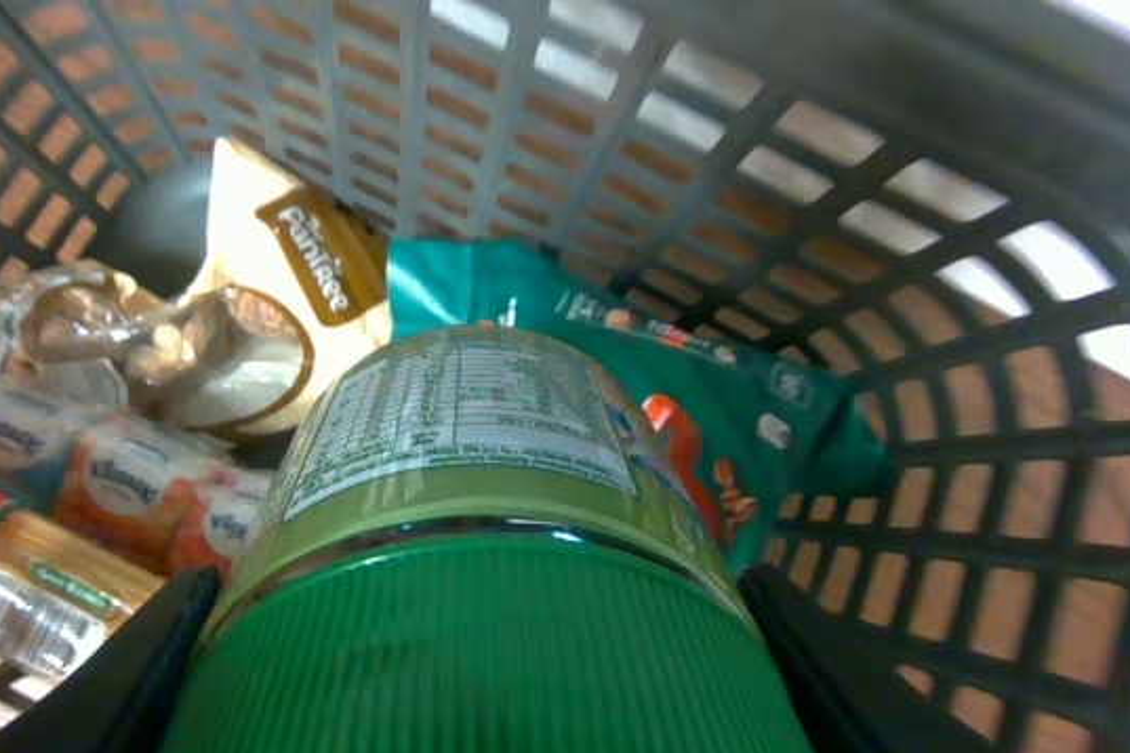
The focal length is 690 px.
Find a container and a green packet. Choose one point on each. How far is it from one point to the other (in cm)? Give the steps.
Container: at (788, 160), depth: about 20.8 cm
Green packet: at (760, 423), depth: about 24.5 cm
Offset in the image plane: about 8.3 cm
Depth offset = 24.5 - 20.8 = 3.7 cm
Distance = sqrt(offset in the image plane^2 + depth offset^2) = sqrt(8.3^2 + 3.7^2) = 9.1 cm
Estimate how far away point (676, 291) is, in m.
0.301
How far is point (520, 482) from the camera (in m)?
0.077
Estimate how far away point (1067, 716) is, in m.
0.164
